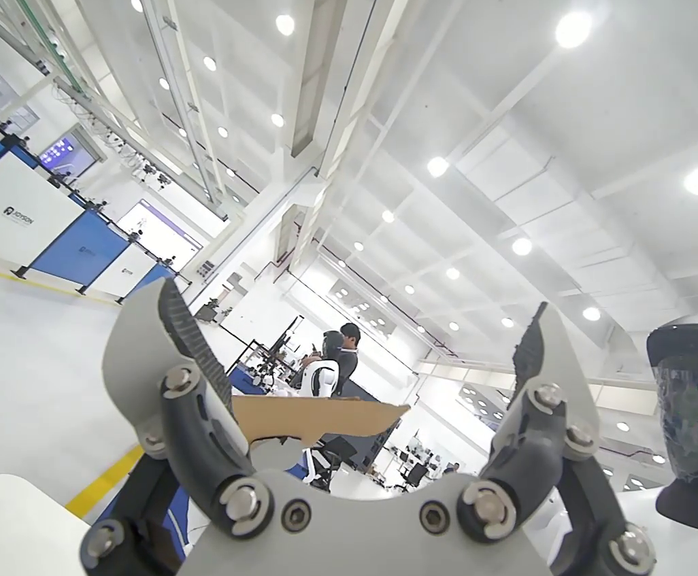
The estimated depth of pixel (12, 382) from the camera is 1.98m.
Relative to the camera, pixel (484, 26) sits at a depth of 2.61m.
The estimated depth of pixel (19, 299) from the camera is 3.09m.
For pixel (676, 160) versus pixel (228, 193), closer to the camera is pixel (676, 160).
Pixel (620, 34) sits 2.11m from the camera.
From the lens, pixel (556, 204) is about 3.41m away.
